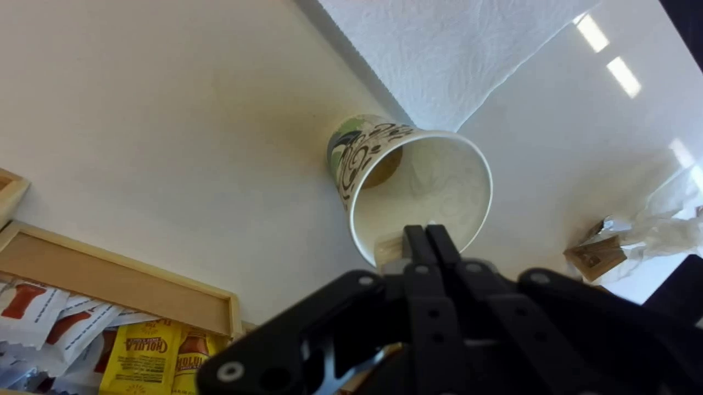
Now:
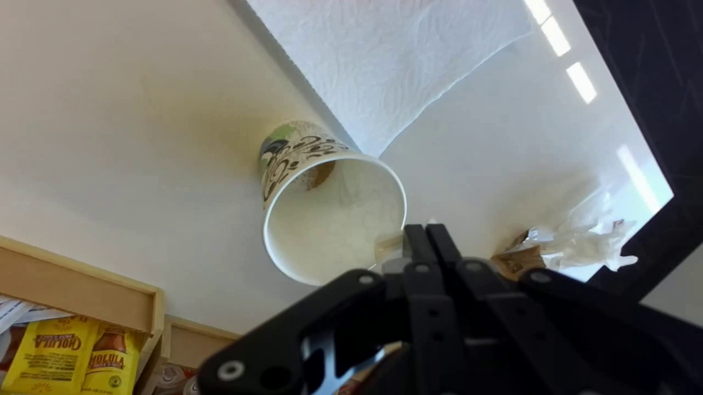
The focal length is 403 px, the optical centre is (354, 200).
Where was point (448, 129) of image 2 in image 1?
[515, 114]
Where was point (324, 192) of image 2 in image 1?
[393, 186]
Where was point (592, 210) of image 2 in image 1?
[675, 193]
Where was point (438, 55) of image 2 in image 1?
[501, 37]
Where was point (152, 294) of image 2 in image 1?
[227, 299]
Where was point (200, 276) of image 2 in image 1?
[271, 280]
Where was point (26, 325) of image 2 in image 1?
[117, 328]
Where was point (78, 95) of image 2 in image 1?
[158, 102]
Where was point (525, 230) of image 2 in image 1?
[600, 220]
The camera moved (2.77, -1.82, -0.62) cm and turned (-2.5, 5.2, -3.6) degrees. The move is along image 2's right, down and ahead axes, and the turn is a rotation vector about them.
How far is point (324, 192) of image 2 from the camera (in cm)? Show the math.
Same point in image 1: (393, 186)
Lens distortion: small
Without the rotation = (393, 186) rotated by (2.5, -5.2, 3.6) degrees = (358, 170)
Disparity in x = 358 - 324 = 34 px
Pixels from centre = 358 - 354 = 4 px
Depth = (focal length × move right - pixels from centre × move ahead) / disparity = (403 × 2.77 - 4 × (-0.62)) / 34 = (1116.31 - (-2.48)) / 34 = 1118.79 / 34 = 32.9 cm
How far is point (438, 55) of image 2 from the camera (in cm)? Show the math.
Same point in image 1: (501, 37)
Lens distortion: small
Without the rotation = (501, 37) rotated by (2.5, -5.2, 3.6) degrees = (473, 30)
Disparity in x = 473 - 438 = 35 px
Pixels from centre = 473 - 354 = 119 px
Depth = (focal length × move right - pixels from centre × move ahead) / disparity = (403 × 2.77 - 119 × (-0.62)) / 35 = (1116.31 - (-73.78)) / 35 = 1190.09 / 35 = 34.0 cm
